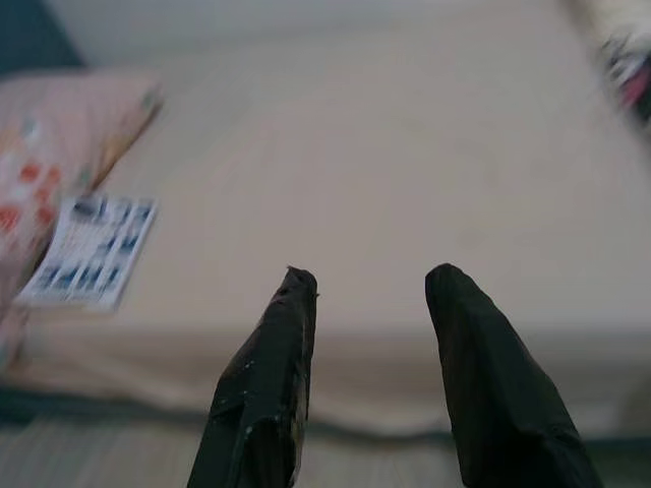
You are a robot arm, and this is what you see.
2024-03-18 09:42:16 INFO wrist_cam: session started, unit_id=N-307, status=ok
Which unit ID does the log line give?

N-307

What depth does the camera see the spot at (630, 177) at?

539 millimetres.

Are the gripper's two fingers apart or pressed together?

apart

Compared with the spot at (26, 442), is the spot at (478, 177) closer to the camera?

Yes.

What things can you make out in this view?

a patterned pillow, a printed sheet, a bed-like surface, two dark gripper fingers

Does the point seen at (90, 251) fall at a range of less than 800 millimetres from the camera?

Yes.

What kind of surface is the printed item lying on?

It is lying on a pale, cloth-covered surface that looks like a bed or mattress.

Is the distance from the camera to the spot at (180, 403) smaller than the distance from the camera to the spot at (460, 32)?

Yes.

